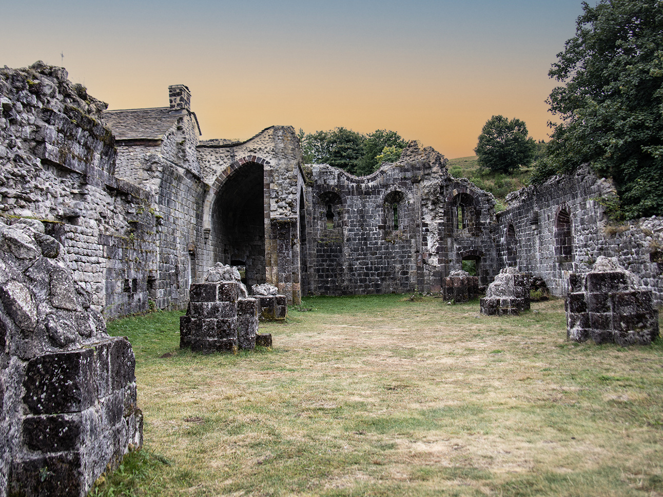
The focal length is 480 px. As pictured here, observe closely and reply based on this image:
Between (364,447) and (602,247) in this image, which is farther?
(602,247)

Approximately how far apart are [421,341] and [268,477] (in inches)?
240

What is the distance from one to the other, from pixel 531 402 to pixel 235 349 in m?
4.64

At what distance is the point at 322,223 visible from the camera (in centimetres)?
2358

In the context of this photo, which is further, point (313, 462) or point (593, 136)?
point (593, 136)

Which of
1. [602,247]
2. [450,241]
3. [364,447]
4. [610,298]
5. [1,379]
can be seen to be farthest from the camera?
[450,241]

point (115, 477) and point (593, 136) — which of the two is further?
point (593, 136)

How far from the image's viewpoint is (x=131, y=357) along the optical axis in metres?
3.32

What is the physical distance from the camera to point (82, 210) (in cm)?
993

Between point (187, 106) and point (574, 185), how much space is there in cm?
1391

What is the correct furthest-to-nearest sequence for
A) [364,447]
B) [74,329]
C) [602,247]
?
[602,247], [364,447], [74,329]

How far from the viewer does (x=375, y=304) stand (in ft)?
60.6

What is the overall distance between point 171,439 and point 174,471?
2.11 ft

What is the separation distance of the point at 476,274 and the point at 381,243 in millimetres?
5220

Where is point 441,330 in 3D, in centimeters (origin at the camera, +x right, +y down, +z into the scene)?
(235, 176, 1021)

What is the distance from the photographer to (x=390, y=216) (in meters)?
23.8

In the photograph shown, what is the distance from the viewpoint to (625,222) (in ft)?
42.2

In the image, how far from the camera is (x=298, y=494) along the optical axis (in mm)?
2727

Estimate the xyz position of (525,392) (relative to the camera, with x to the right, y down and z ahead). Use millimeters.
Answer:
(1968, 1459, 4839)

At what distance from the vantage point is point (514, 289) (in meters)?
12.8

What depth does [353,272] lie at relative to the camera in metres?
23.2

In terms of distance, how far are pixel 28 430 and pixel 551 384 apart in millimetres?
4749

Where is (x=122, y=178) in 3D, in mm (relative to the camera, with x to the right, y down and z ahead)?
(-6547, -2203, 14890)
